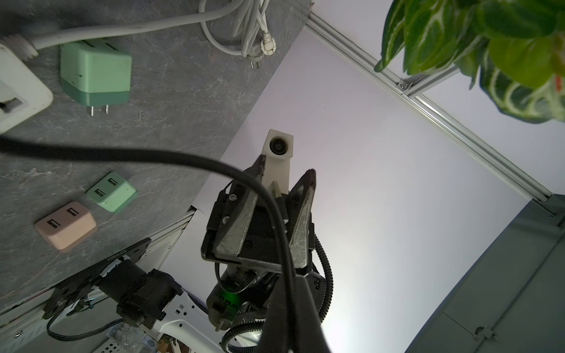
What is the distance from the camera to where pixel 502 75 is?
0.345ft

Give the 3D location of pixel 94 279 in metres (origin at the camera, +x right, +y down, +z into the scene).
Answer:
(-0.358, 0.185, 0.372)

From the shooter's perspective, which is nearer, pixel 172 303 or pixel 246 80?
pixel 172 303

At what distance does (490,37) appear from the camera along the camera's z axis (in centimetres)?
9.2

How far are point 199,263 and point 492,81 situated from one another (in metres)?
0.854

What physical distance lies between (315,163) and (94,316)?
27.69 inches

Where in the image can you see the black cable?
(152,155)

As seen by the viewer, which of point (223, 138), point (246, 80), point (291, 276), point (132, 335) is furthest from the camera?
point (132, 335)

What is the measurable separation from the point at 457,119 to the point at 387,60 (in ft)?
2.274

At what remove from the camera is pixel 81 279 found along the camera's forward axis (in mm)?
336

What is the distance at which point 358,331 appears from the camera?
743 millimetres

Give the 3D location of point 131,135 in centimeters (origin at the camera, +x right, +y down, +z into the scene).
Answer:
(-20.3, -4.8, 26.3)

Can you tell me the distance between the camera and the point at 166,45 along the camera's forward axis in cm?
23.1

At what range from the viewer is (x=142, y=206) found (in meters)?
0.386

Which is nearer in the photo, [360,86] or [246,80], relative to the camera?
[246,80]

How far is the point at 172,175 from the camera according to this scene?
422mm

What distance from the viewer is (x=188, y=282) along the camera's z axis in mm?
756

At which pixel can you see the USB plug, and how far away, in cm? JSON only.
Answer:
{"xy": [112, 193], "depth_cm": 25.7}

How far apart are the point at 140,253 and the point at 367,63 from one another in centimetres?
81.7
